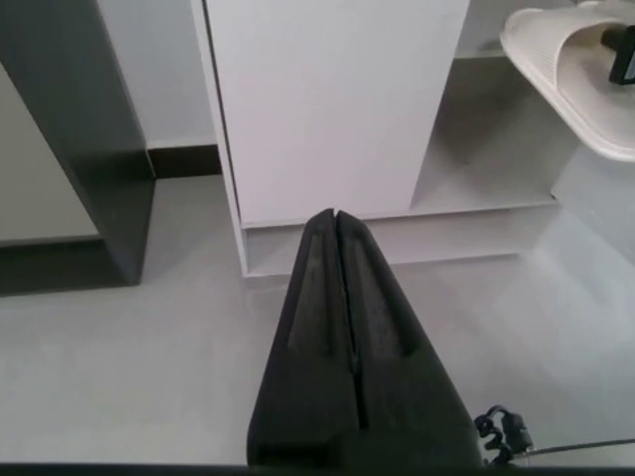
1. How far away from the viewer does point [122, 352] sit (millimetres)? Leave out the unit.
577
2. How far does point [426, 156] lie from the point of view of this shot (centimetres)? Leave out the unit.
65.4
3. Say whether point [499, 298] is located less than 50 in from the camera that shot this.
Yes.
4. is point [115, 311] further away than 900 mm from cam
No.
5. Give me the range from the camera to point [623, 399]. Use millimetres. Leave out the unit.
588
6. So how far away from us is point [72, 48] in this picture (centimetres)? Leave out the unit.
48.0
